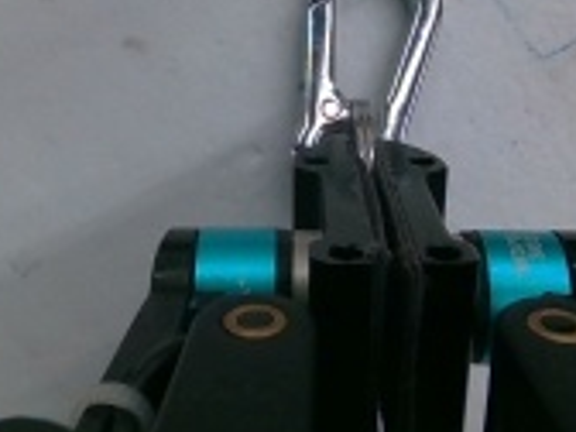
Q1. Locate a silver carabiner and estimate the distance from the camera (centimeters). Answer in JSON.
A1. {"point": [365, 49], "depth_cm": 13.0}

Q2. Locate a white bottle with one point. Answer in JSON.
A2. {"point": null}

Q3. Find the depth of the surface at [570, 197]. [centimeters] Answer in JSON.
A3. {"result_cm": 13.3}

